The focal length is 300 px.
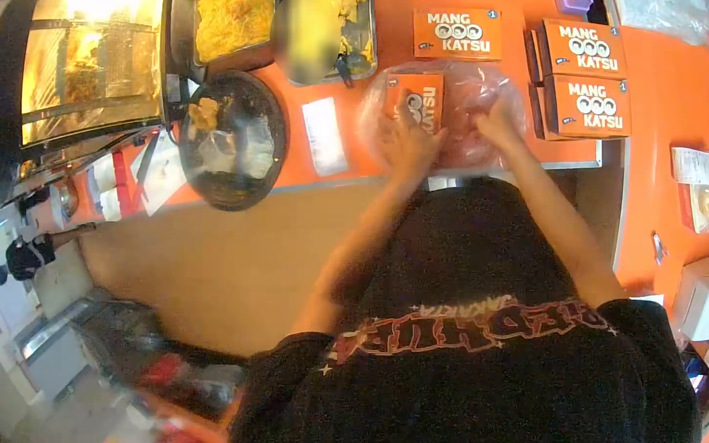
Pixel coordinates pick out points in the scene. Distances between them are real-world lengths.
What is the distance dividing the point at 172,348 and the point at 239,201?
5.689 feet

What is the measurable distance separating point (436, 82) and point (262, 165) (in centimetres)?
41.7

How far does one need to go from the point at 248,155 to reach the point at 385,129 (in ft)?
1.071

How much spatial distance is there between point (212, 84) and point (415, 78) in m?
0.513

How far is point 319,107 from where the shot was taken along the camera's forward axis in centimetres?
65.4

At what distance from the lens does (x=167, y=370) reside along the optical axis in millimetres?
1839

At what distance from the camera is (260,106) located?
644 mm

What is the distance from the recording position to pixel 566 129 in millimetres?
419

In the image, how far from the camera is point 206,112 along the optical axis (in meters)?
0.678

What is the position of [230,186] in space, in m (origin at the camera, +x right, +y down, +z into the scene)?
(-0.317, -0.088, 0.718)

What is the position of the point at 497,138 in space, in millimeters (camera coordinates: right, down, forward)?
(246, -146, 471)

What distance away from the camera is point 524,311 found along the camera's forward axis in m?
0.231

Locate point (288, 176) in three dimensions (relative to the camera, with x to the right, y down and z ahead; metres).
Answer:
(-0.213, -0.144, 0.954)

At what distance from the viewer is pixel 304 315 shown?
374mm

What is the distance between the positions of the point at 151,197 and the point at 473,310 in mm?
1070

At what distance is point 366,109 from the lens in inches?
22.34

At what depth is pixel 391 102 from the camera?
54.4cm
